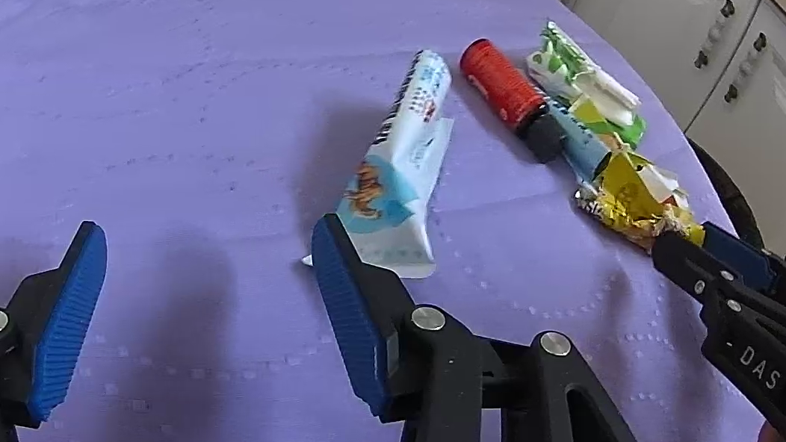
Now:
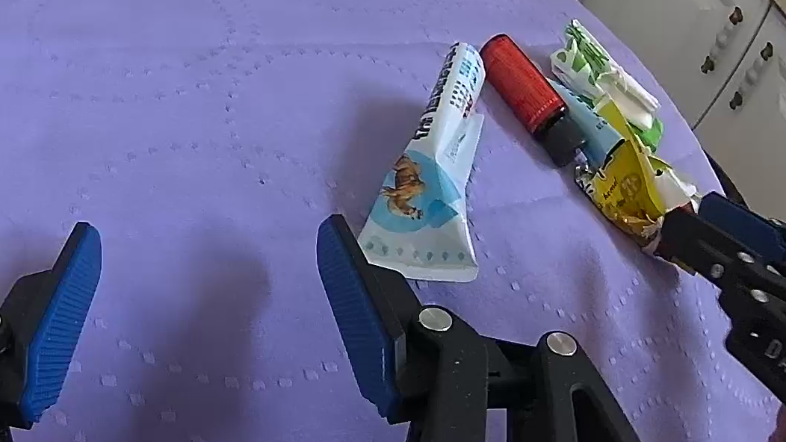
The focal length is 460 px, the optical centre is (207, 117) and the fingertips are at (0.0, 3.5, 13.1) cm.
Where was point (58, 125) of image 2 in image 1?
[44, 142]
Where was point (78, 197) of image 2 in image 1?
[61, 206]
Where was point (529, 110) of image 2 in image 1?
[509, 110]
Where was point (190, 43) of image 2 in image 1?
[168, 61]
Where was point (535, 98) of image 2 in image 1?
[515, 99]
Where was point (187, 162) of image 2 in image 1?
[163, 172]
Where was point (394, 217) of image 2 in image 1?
[355, 219]
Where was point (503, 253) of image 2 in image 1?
[472, 252]
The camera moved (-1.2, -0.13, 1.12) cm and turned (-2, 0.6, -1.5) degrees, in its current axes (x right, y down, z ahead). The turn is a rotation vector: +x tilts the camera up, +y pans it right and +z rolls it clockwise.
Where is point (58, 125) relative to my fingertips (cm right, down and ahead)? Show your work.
Match in image 1: (44, 142)
Lens distortion: too large to triangulate
Depth by eye ≈ 17.2 cm
Right of the camera ≈ -5.8 cm
Down from the camera ≈ 0.3 cm
Offset = (right, down, depth) − fingertips = (-5.8, 0.3, 17.2) − (0.0, 3.5, 13.1) = (-5.8, -3.2, 4.1) cm
If I closed now, would that point be between the fingertips? no
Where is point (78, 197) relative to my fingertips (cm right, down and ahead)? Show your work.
Match in image 1: (61, 206)
Lens distortion: too large to triangulate
Depth by eye ≈ 15.0 cm
Right of the camera ≈ -4.4 cm
Down from the camera ≈ 2.7 cm
Offset = (right, down, depth) − fingertips = (-4.4, 2.7, 15.0) − (0.0, 3.5, 13.1) = (-4.4, -0.8, 1.9) cm
If I closed now, would that point be between the fingertips? no
